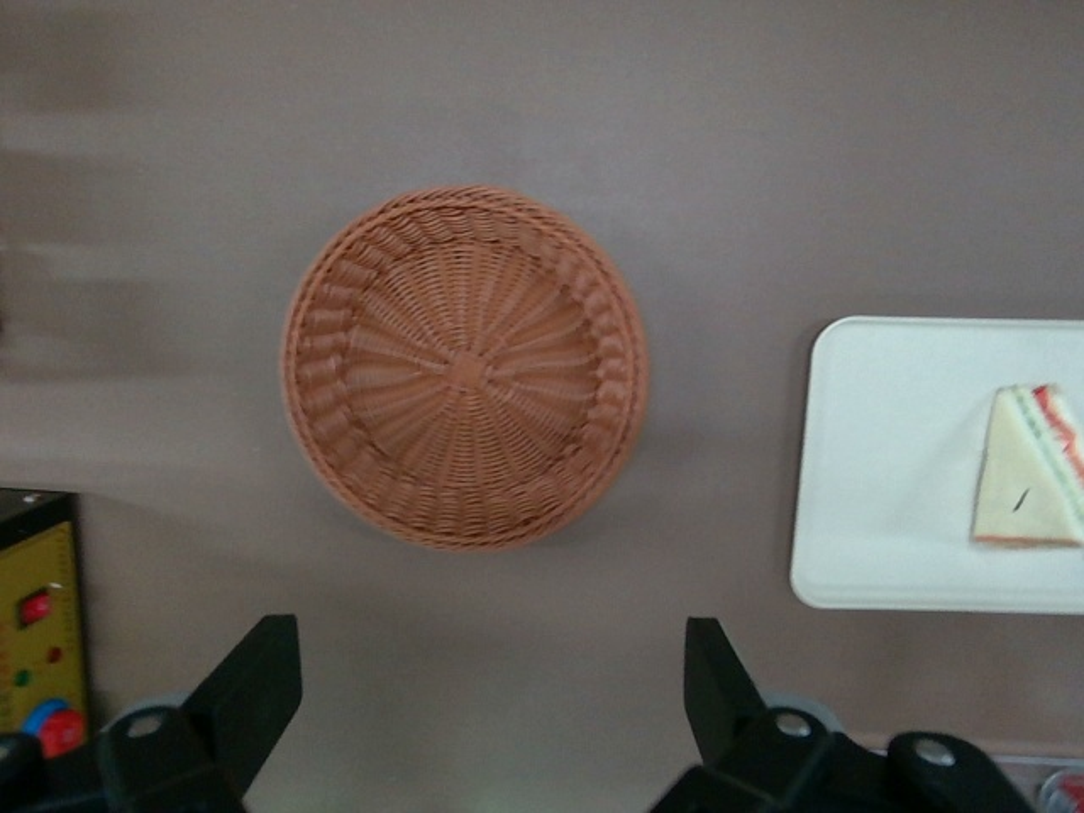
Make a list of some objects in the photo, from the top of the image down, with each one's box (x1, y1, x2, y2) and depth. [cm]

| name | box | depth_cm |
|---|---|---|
| brown wicker basket | [283, 186, 647, 550] | 56.6 |
| white rectangular tray | [791, 317, 1084, 613] | 57.5 |
| yellow black control box | [0, 488, 88, 757] | 57.4 |

